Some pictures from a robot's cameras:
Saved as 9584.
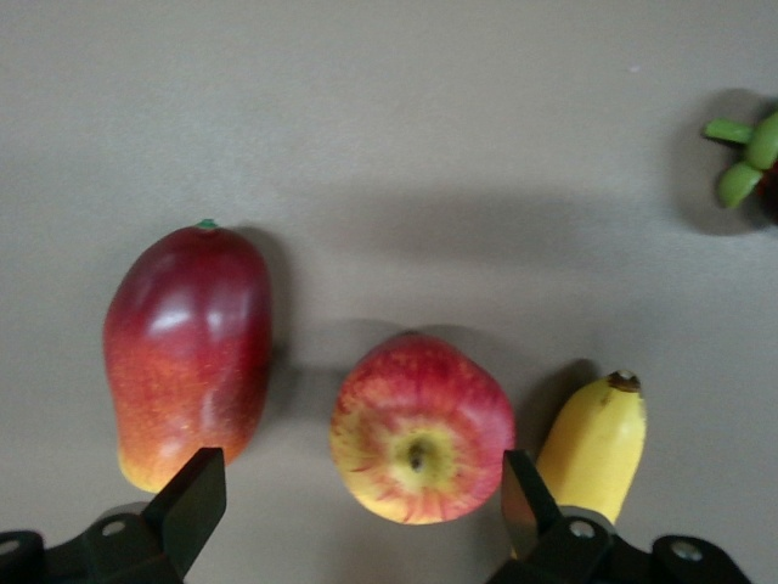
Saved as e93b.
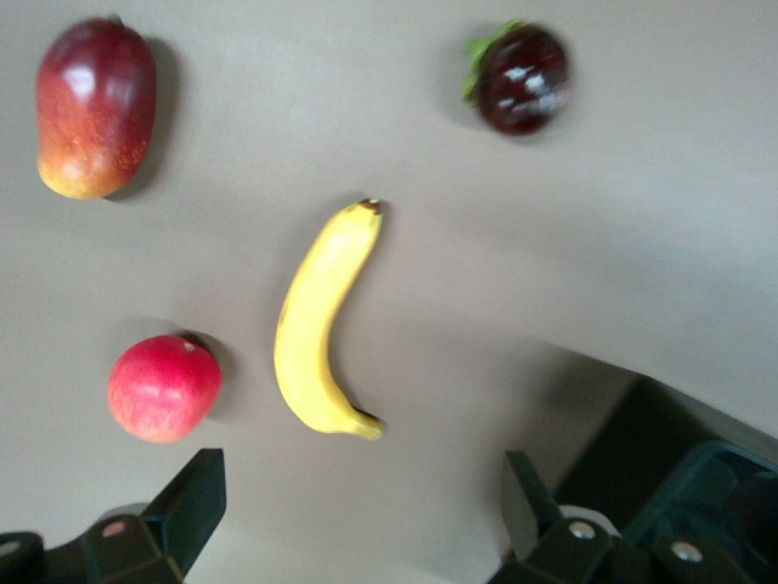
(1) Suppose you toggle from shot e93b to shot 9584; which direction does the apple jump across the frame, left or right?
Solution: right
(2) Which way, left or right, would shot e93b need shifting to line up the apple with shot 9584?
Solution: right
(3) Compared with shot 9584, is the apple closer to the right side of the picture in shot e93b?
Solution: no
